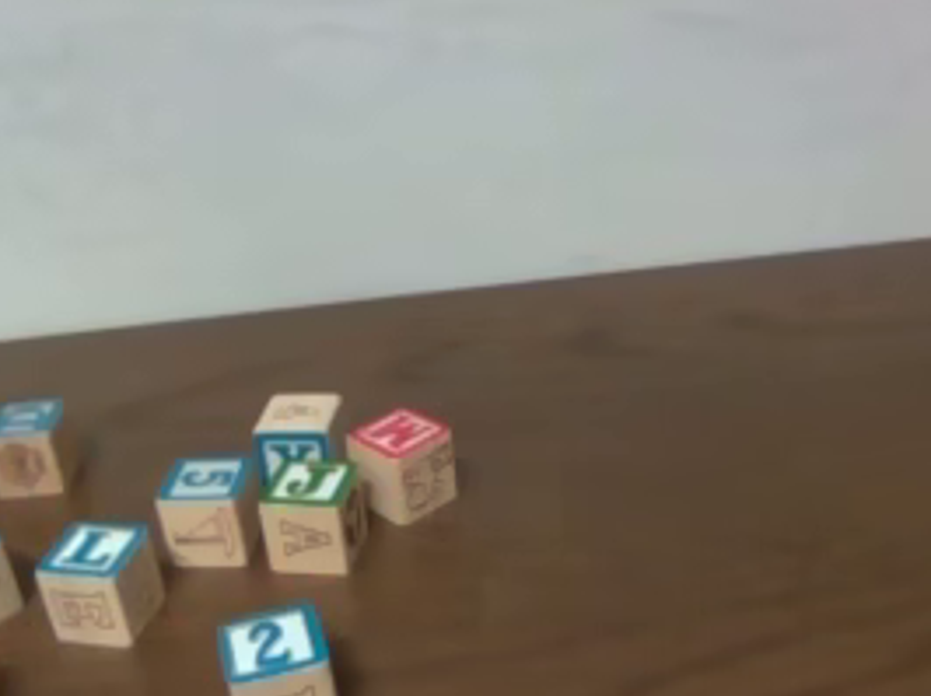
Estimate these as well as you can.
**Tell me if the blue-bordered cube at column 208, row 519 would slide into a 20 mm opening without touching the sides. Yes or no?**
no

